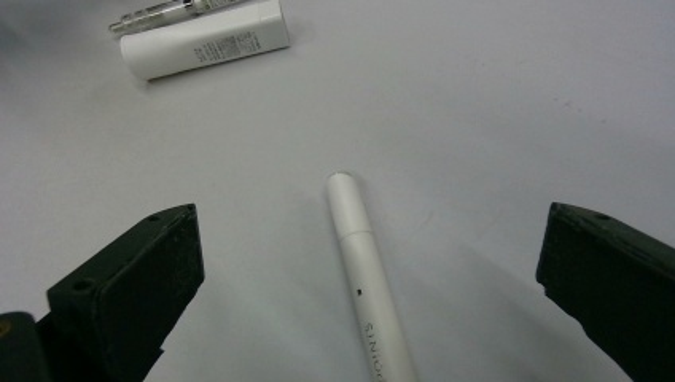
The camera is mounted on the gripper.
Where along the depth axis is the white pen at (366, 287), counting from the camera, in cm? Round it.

11 cm

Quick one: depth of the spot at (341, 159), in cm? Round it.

15 cm

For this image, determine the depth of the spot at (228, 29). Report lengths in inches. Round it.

7 in

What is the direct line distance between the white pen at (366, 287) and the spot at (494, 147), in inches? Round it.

3 in

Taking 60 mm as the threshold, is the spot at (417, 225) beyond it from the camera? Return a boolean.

True

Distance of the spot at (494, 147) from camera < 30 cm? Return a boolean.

True

